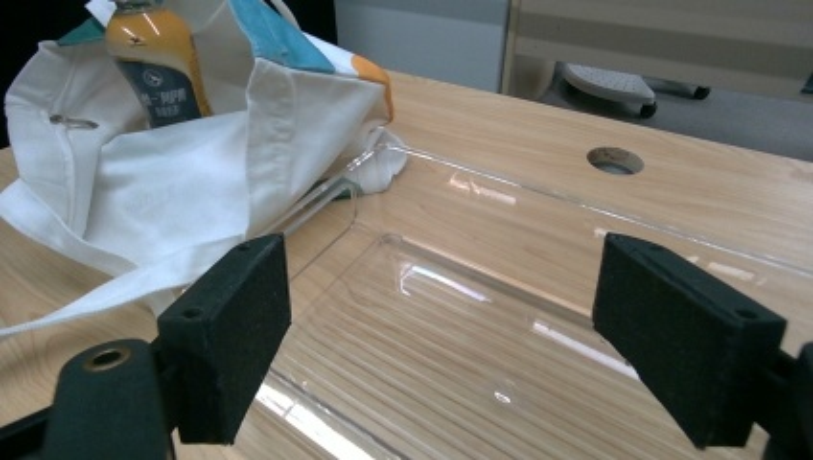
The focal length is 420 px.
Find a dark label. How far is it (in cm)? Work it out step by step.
Location: (162, 85)
Edge pixels: (140, 100), (185, 75)
Size in pixels = sqrt((185 - 140)^2 + (100 - 75)^2) = 51 px
Physical size ≈ 4.1 cm
Depth = focal length * physical size / size in pixels = 420 * 4.1 / 51 = 33.8 cm
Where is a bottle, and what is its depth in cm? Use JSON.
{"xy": [148, 35], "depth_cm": 29.8}
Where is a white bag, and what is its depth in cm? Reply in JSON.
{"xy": [139, 198], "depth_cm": 31.5}
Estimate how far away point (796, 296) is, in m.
0.26
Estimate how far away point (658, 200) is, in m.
0.34
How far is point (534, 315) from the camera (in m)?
0.26
